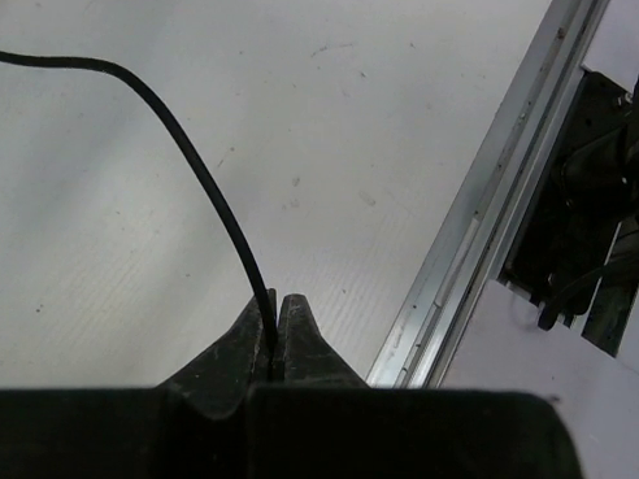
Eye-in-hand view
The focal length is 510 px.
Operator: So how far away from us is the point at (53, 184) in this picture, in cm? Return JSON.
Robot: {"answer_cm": 31.2}
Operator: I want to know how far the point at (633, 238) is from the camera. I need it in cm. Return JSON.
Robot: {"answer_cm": 41.9}
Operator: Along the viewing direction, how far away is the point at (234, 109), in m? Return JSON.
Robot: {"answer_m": 0.352}
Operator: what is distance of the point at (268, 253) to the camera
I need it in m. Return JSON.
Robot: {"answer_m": 0.338}
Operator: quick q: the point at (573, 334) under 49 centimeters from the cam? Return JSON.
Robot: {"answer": true}
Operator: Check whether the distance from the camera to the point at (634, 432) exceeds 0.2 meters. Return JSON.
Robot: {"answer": true}
